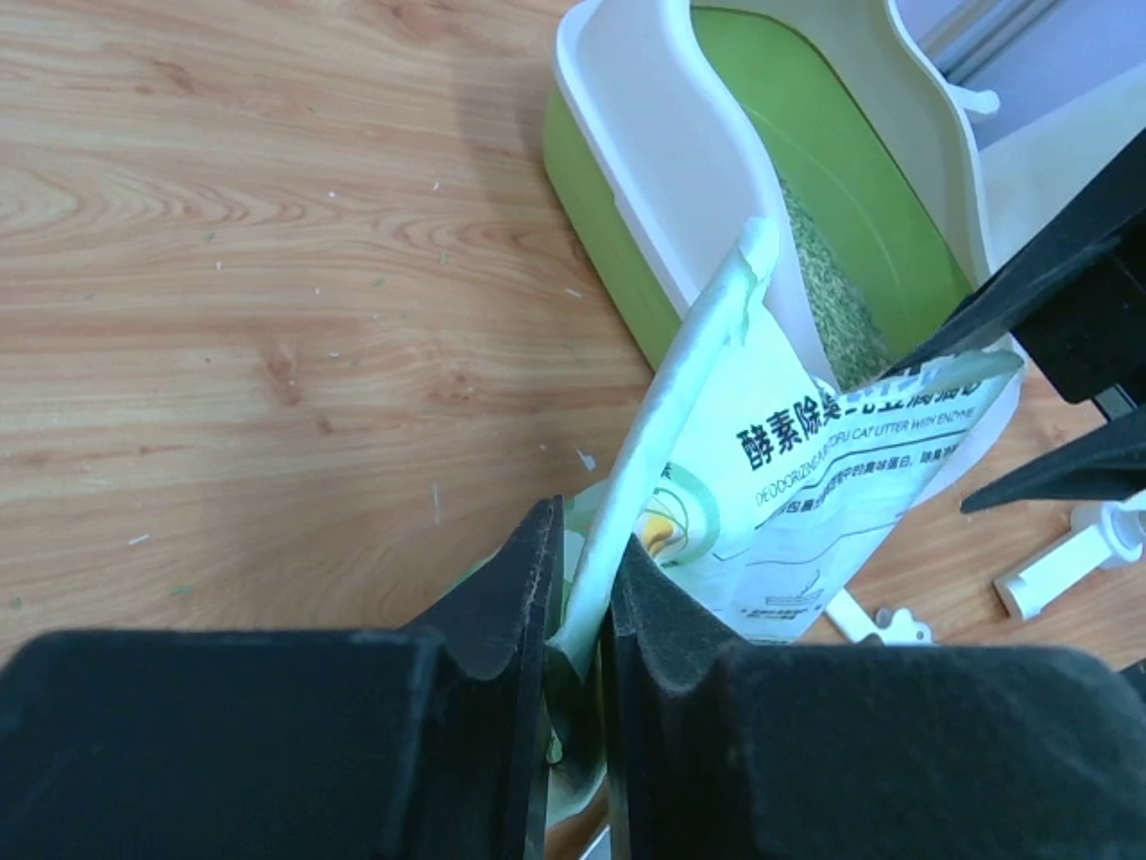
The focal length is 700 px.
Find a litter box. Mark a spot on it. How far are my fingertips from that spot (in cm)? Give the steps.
Where the fingertips would meet: at (580, 523), depth ≈ 14.9 cm
Litter box: at (677, 103), depth ≈ 35.2 cm
Ahead = object depth − fingertip depth = 35.2 − 14.9 = 20.3 cm
Right of the fingertips ≈ 4.8 cm
Down from the fingertips ≈ -18.7 cm
Total distance = √(ahead² + right² + down²) = √(20.3² + 4.8² + (-18.7)²) = 28.0 cm
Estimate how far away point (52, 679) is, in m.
0.03
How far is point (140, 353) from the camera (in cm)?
31.5
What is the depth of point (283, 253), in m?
0.36
